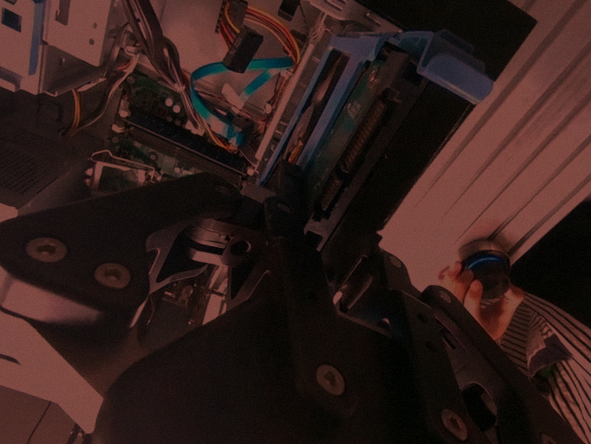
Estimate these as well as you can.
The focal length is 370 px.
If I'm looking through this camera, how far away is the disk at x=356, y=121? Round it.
approx. 12cm
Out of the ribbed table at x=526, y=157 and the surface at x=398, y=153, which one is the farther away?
the ribbed table at x=526, y=157
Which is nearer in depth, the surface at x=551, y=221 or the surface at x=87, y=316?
the surface at x=87, y=316
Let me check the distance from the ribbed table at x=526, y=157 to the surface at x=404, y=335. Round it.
approx. 43cm
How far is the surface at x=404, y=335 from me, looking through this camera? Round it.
approx. 9cm
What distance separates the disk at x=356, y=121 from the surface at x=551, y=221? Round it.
approx. 46cm
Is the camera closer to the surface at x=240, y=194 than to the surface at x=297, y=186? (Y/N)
Y
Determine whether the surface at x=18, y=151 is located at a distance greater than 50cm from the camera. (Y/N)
N
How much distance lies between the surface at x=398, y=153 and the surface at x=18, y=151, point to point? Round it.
approx. 37cm
